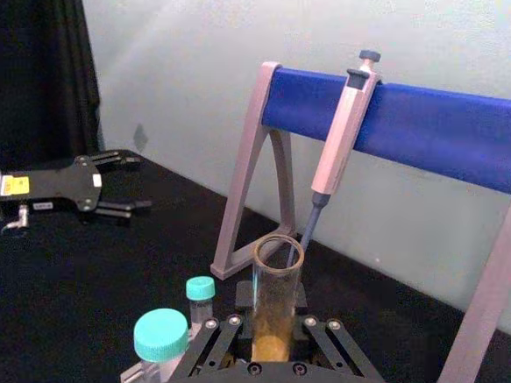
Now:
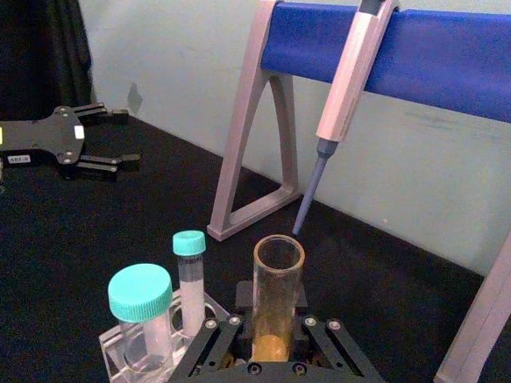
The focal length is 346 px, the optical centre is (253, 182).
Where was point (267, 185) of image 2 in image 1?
[267, 225]
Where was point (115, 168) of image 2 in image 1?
[129, 214]
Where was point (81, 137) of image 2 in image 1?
[99, 185]
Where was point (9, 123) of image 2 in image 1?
[34, 172]
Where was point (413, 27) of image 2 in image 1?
[393, 98]
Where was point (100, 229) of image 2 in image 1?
[110, 268]
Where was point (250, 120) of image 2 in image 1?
[252, 170]
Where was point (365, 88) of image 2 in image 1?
[353, 148]
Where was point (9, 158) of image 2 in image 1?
[34, 205]
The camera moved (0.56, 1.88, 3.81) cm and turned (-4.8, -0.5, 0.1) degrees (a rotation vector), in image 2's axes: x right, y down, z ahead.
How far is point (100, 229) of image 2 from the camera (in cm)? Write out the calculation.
Match in image 1: (110, 268)
Lens distortion: small
Without the rotation = (110, 268) rotated by (4.8, 0.5, -0.1) degrees = (116, 238)
Parallax in x = 116 - 100 = 16 px
Pixels from centre = 116 - 253 = -137 px
Depth = (focal length × move right - pixels from centre × move ahead) / parallax = (346 × 0.56 - (-137) × 3.81) / 16 = (193.76 - (-521.97)) / 16 = 715.73 / 16 = 44.7 cm
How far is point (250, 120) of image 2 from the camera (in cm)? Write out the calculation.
Match in image 1: (252, 170)
Lens distortion: small
Without the rotation = (252, 170) rotated by (4.8, 0.5, -0.1) degrees = (255, 141)
Parallax in y = 141 - 120 = 21 px
Pixels from centre = 141 - 182 = -41 px
Depth = (focal length × move down - pixels from centre × move ahead) / parallax = (346 × 1.88 - (-41) × 3.81) / 21 = (650.48 - (-156.21)) / 21 = 806.69 / 21 = 38.4 cm
